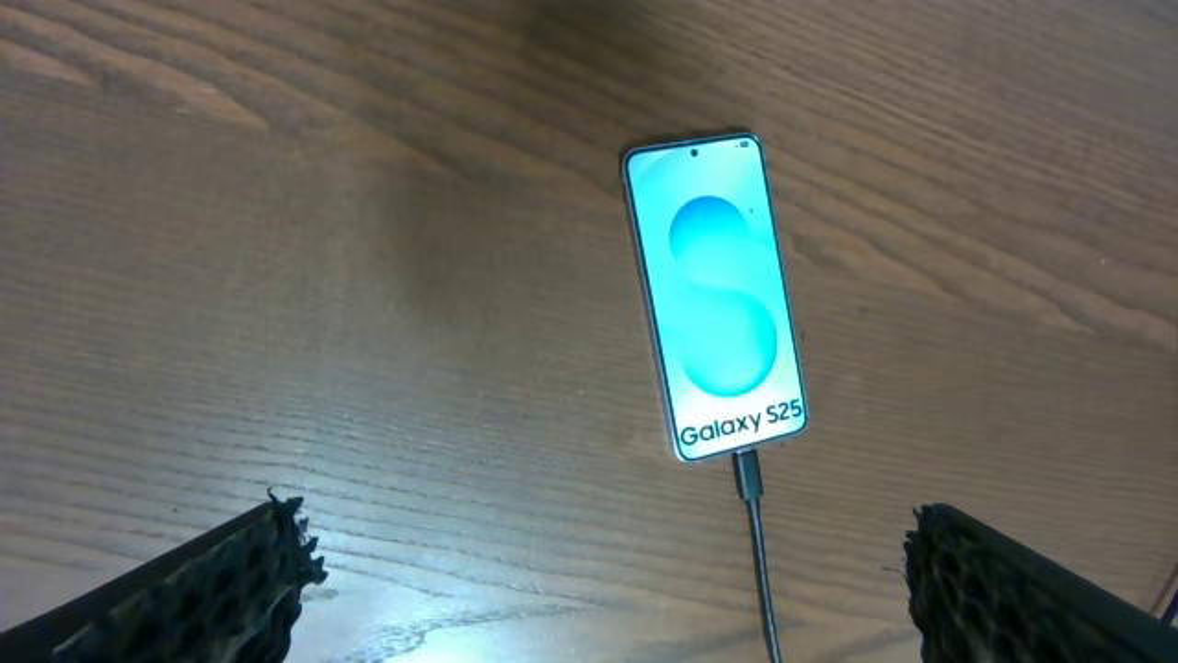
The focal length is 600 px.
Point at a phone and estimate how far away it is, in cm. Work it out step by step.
Position in the image: (696, 177)
Endpoints: (688, 139), (743, 447)
Apparent size = √((743 - 688)² + (447 - 139)²) = 313 px
Real size ≈ 14.5 cm
Distance = focal length · real size / apparent size = 600 · 14.5 / 313 = 27.8 cm
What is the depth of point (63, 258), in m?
0.22
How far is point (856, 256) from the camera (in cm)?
30.6
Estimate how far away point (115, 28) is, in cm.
22.3
